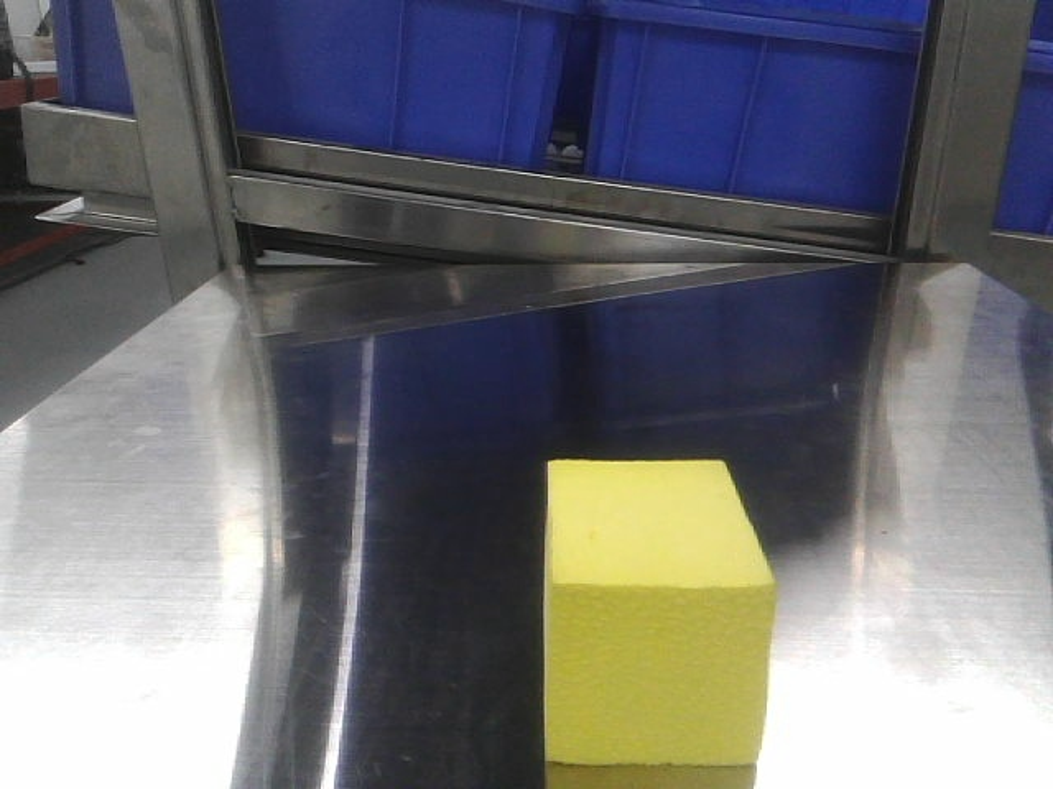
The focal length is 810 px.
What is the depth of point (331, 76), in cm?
72.2
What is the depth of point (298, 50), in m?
0.719
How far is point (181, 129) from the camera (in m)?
0.657
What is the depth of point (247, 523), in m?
0.338
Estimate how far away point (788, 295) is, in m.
0.776
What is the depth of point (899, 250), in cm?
69.6
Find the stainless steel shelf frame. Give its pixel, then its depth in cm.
(316, 242), 76.9 cm
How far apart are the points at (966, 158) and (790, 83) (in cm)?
16.0
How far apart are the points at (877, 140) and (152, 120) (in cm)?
61.7
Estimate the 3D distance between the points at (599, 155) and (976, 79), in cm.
30.7
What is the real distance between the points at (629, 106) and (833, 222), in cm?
21.0
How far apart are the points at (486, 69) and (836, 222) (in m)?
0.340
